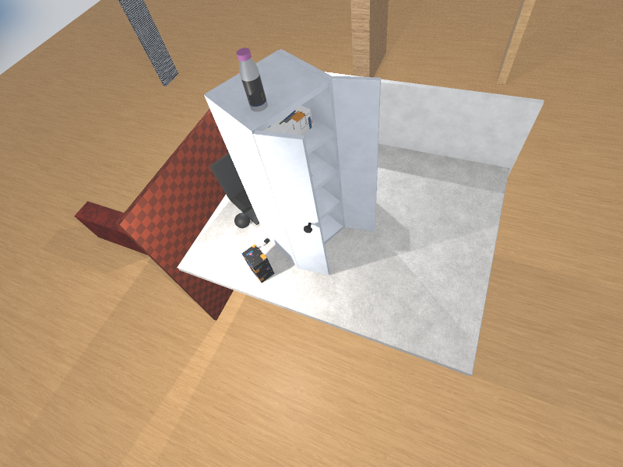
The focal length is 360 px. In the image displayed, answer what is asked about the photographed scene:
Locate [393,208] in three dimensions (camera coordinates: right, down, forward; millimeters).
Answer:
(347, -107, 1507)

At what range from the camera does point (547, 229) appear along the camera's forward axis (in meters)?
2.145

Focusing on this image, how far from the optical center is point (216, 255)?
1491mm

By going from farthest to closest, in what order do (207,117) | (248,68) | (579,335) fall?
(579,335) → (207,117) → (248,68)

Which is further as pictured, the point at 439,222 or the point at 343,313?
the point at 439,222

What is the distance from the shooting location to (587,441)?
5.118 ft

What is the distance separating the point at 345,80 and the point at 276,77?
18.5 centimetres

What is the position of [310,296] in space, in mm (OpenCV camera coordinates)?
(-4, 237, 1334)

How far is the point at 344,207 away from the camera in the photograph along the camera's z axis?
1.367 metres

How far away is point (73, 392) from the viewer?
6.460 feet

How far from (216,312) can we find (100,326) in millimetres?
751

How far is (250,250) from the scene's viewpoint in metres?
1.330

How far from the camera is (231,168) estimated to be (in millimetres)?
1575

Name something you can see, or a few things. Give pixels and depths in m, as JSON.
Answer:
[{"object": "box", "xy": [258, 263], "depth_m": 1.294}, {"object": "bottle", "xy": [251, 81], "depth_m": 0.814}, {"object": "ball", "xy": [241, 220], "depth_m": 1.499}]

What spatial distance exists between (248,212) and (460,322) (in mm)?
951

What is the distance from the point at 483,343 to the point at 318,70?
159.3cm

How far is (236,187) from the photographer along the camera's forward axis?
1631mm

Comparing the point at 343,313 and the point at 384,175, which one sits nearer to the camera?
the point at 343,313
